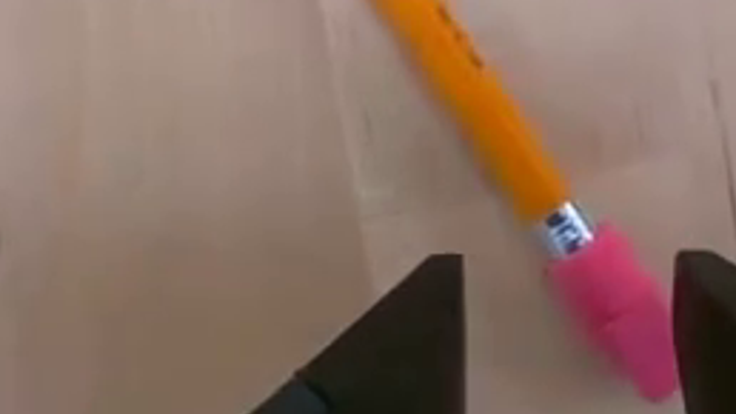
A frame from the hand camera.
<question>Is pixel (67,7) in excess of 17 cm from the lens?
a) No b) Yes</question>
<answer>a)</answer>
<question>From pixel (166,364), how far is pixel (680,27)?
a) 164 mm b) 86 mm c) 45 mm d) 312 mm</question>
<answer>b)</answer>
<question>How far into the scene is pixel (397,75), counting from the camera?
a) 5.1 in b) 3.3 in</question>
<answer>a)</answer>
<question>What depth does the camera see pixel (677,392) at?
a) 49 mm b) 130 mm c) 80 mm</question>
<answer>b)</answer>
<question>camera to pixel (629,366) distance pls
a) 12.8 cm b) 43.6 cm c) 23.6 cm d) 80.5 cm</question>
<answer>a)</answer>
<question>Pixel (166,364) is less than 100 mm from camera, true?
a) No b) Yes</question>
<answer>a)</answer>
